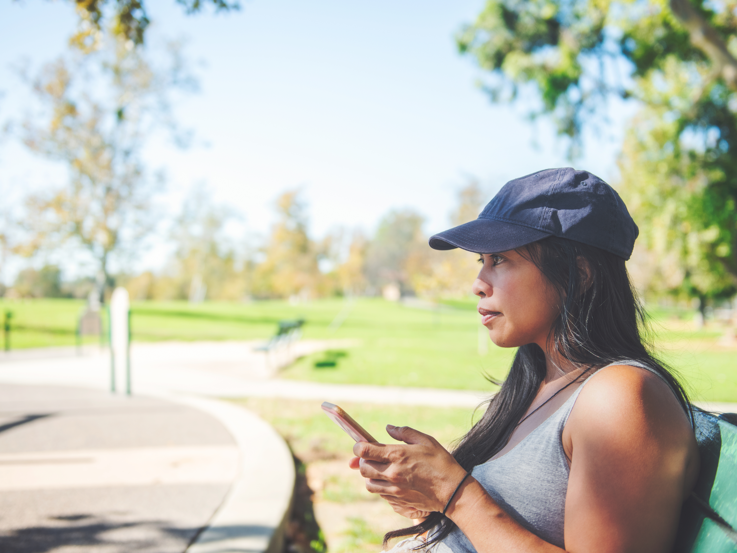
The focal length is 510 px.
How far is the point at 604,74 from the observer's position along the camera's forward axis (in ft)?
32.9

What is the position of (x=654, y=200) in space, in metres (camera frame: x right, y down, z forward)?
(10.19, -2.68, 17.97)

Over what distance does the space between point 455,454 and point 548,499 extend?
0.58 m

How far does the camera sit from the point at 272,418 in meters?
6.46

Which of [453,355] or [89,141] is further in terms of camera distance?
[89,141]

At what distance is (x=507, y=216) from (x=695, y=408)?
0.74 metres

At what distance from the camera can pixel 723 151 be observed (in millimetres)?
13597

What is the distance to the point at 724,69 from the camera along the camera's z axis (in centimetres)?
602

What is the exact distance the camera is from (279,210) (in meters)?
46.2

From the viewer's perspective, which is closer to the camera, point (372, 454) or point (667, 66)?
point (372, 454)

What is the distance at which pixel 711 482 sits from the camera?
1.15 metres

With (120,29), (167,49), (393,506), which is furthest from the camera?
(167,49)

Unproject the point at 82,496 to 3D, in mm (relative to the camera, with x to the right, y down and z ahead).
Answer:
(-2103, 1618, 3727)

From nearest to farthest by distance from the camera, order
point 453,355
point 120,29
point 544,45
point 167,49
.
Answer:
point 120,29 → point 544,45 → point 453,355 → point 167,49

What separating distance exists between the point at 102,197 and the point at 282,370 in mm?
20747

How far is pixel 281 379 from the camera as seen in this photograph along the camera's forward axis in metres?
9.69

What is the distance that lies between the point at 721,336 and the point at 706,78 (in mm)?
15973

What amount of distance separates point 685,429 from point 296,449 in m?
4.62

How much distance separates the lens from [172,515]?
11.3ft

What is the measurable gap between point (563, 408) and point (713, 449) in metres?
0.35

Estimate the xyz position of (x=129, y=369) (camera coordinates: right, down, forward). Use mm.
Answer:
(-3600, 1395, 7624)

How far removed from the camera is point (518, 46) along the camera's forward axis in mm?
10445

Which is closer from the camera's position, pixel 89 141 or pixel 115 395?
pixel 115 395
